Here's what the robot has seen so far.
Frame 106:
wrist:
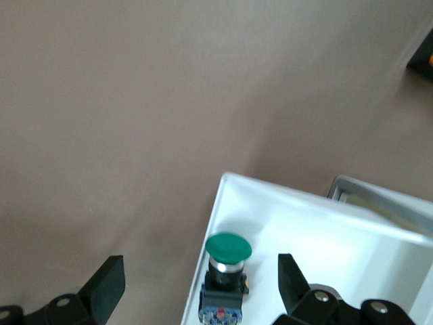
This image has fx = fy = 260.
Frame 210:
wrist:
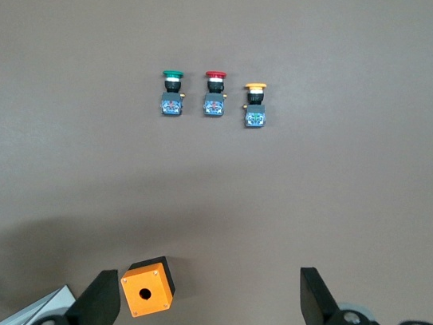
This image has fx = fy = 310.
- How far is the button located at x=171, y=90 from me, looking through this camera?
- About 562 mm from the camera.
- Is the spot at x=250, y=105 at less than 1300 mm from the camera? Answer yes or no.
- Yes
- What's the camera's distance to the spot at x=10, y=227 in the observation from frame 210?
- It's roughly 628 mm from the lens.
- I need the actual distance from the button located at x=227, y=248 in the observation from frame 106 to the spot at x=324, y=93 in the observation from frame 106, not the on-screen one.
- Estimated: 198 mm.
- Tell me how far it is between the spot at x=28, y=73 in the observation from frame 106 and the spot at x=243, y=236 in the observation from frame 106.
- It comes to 292 mm.
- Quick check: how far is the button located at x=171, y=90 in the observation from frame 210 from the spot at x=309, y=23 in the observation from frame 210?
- 280 mm or so.
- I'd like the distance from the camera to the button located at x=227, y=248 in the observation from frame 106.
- It's about 212 mm away.
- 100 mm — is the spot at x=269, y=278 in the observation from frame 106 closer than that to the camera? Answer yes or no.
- No
